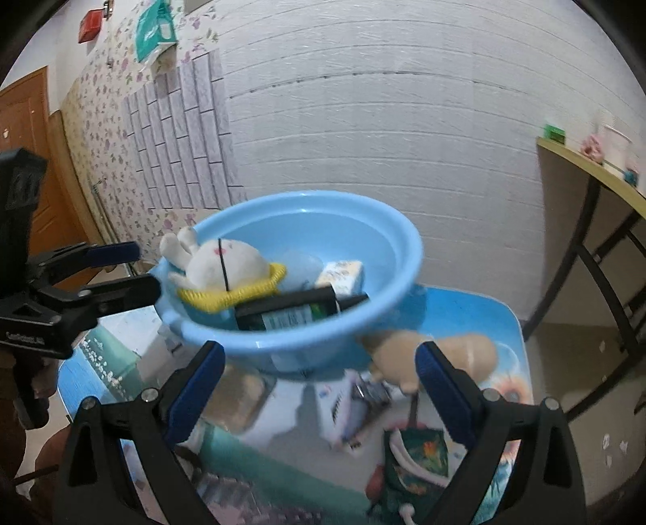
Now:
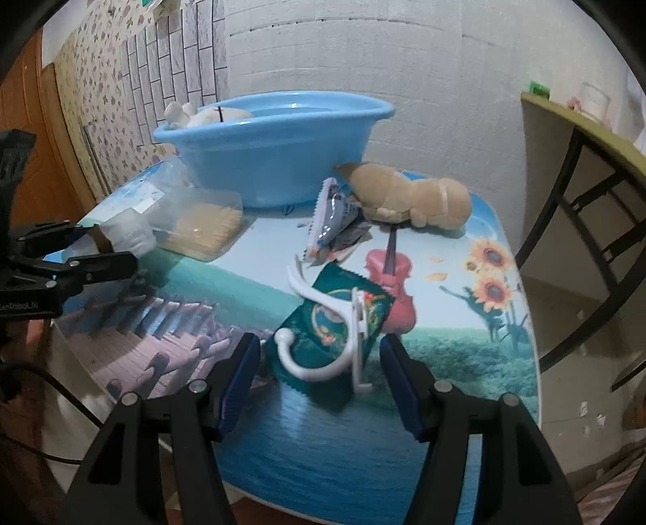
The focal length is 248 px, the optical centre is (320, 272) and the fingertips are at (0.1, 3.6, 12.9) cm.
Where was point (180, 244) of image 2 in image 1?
[210, 415]
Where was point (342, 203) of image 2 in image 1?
[365, 404]
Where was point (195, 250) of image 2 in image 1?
[224, 422]
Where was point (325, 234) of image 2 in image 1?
[349, 431]
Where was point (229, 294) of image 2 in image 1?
[263, 475]
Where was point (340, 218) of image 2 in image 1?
[364, 415]
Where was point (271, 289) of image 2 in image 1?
[300, 472]
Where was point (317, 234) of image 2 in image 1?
[341, 431]
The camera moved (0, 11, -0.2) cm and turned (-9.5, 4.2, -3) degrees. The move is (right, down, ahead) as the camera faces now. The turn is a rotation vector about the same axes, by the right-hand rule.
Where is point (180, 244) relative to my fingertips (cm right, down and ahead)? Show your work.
Same point in image 1: (210, 415)
Lens distortion: too large to triangulate
Depth: about 17.6 cm
Right of the camera: about -11.3 cm
Down from the camera: about -2.3 cm
From the fingertips = (right, down, depth) - fingertips = (-11.3, -2.3, 17.6) - (0.1, 3.6, 12.9) = (-11.4, -5.9, 4.7) cm
Would the fingertips close on that exact spot? no
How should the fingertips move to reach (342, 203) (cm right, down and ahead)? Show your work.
Same point in image 1: (365, 404)
Lens distortion: too large to triangulate
Depth: about 16.2 cm
Right of the camera = (x - centre x) * depth / focal length = (342 - 320) * 16.2 / 248 = 1.4 cm
Down from the camera = (y - centre y) * depth / focal length = (203 - 272) * 16.2 / 248 = -4.5 cm
From the fingertips = (right, down, depth) - fingertips = (1.4, -4.5, 16.2) - (0.1, 3.6, 12.9) = (1.3, -8.1, 3.3) cm
Would the fingertips close on that exact spot? no
